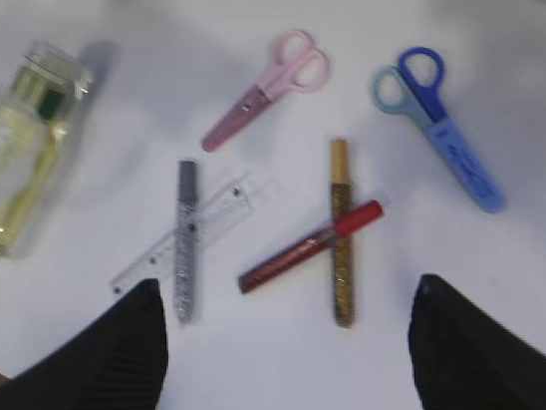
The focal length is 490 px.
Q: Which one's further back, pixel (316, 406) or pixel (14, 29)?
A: pixel (14, 29)
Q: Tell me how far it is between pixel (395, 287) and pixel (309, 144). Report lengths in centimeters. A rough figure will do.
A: roughly 12 cm
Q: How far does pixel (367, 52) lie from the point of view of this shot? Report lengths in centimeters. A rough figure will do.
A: roughly 36 cm
